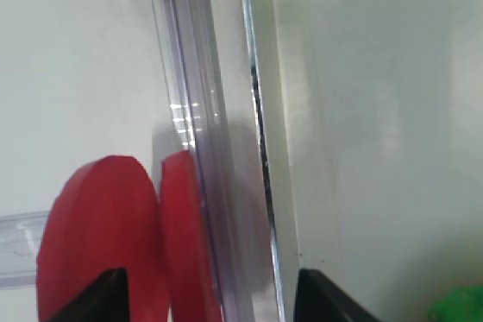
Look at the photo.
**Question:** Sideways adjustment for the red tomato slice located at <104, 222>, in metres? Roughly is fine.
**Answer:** 0.03 left

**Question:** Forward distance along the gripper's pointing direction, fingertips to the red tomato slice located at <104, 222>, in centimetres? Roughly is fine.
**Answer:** 1

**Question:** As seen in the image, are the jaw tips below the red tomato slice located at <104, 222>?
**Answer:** yes

